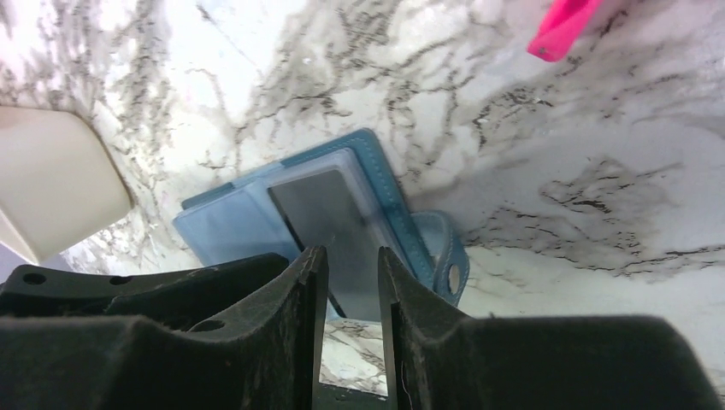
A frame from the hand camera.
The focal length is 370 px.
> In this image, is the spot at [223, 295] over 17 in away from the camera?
no
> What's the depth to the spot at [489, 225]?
around 0.140 m
